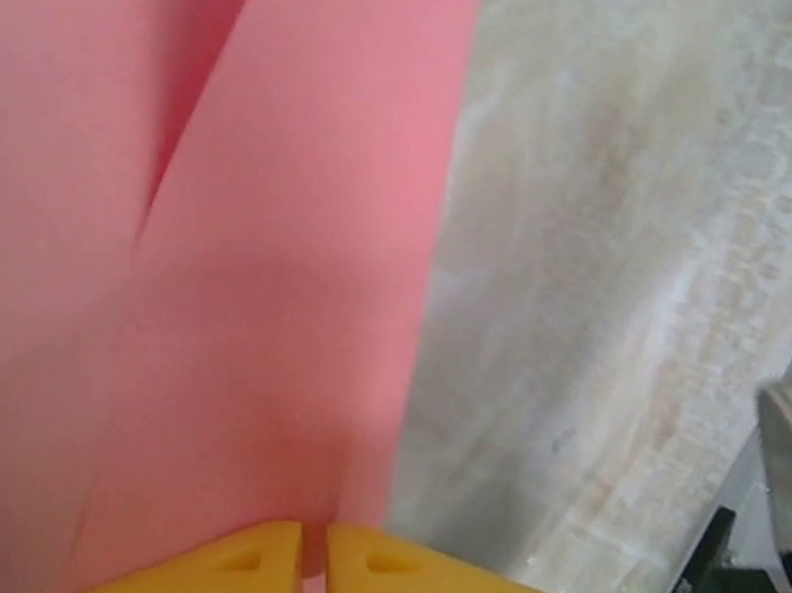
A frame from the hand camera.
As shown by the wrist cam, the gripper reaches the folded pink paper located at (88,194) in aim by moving up.
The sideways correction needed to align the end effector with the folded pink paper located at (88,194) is 1.9 cm left.
